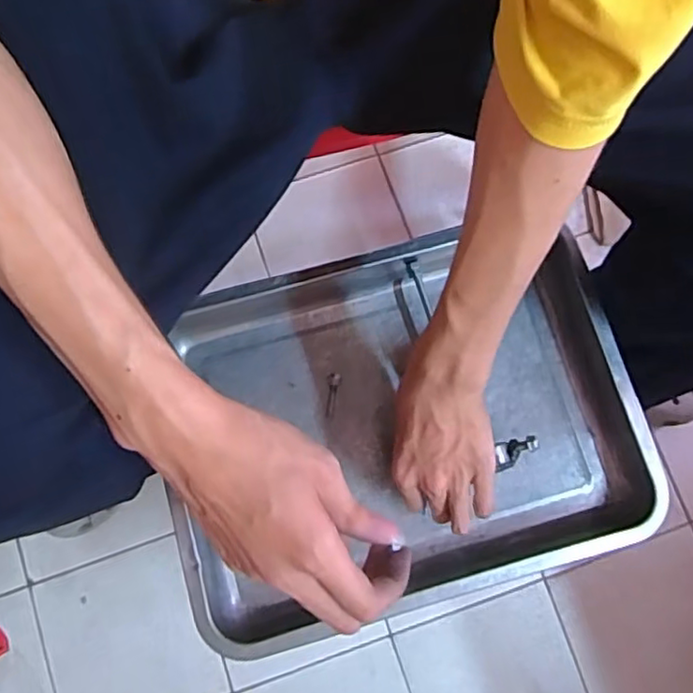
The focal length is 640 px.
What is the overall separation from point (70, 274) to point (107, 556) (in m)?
0.60

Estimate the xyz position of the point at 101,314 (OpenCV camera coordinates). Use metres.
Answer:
(-0.112, -0.015, 0.291)

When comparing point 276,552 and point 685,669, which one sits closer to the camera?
point 276,552

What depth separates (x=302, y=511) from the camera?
1.006 feet

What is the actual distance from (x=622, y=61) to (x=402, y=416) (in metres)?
0.28

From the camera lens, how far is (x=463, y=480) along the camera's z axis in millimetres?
473

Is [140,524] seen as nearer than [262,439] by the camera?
No

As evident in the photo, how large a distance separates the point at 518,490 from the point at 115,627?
0.54 metres

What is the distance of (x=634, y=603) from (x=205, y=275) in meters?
0.71

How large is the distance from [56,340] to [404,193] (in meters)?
0.67

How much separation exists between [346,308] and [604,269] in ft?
0.75

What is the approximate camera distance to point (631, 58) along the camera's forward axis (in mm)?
249

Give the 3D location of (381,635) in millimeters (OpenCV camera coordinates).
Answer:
(43, 355, 782)

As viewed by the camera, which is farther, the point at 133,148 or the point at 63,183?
the point at 133,148

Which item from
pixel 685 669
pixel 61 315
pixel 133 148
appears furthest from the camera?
pixel 685 669

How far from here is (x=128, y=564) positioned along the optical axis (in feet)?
2.60

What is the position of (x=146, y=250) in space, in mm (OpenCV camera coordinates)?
(-113, -54, 359)

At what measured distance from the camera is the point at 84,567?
2.585 ft

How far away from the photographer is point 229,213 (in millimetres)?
381

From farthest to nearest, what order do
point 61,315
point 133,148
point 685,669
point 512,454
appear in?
point 685,669 → point 512,454 → point 133,148 → point 61,315

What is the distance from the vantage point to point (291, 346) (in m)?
0.58

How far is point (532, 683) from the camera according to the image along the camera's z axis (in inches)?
30.53

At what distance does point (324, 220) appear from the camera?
2.892 ft
